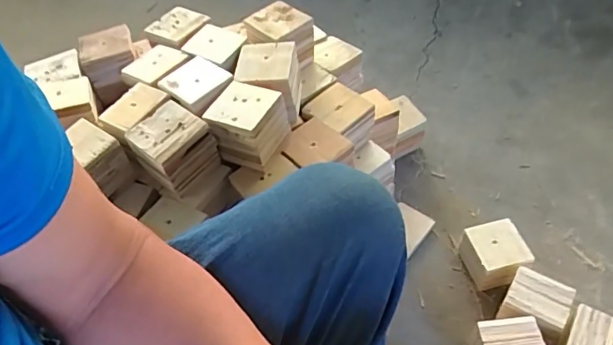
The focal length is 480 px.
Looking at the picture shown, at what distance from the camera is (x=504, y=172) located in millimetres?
1110

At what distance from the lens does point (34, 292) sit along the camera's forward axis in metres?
0.31

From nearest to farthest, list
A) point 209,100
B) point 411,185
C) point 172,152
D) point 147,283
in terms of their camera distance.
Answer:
point 147,283, point 172,152, point 209,100, point 411,185

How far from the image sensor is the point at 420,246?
0.98 m

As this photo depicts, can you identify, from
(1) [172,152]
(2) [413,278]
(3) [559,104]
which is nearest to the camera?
(1) [172,152]

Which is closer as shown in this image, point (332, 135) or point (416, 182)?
point (332, 135)

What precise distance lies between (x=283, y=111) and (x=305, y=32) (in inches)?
7.77

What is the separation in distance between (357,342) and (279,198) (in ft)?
0.50

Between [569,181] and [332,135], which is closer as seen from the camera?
[332,135]

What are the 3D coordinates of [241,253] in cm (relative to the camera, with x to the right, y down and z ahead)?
(-5.6, 7.1, 42.1)

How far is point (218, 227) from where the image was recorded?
1.449ft

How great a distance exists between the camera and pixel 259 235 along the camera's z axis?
1.405ft

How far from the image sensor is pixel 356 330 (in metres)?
0.45

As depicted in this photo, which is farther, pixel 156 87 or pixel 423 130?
pixel 423 130

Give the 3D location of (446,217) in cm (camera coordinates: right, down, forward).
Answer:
(29.6, 9.6, 102.7)

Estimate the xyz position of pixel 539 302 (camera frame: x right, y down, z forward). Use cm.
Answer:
(37.9, 21.2, 78.8)

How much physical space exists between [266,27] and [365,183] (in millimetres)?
507

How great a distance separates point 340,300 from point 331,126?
1.505 feet

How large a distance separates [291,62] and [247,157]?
16.9 centimetres

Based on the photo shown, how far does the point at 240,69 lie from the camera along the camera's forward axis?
0.79 metres

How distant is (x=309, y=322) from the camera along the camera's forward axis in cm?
41.3

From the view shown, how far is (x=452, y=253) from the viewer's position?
3.116 ft

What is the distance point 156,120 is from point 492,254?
62.2 cm
